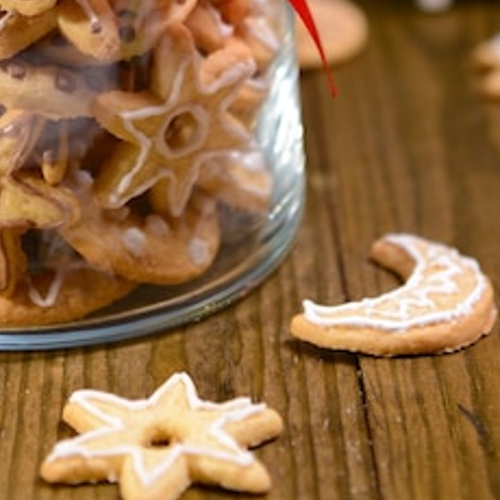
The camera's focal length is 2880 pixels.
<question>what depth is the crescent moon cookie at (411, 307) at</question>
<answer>58.0 cm</answer>
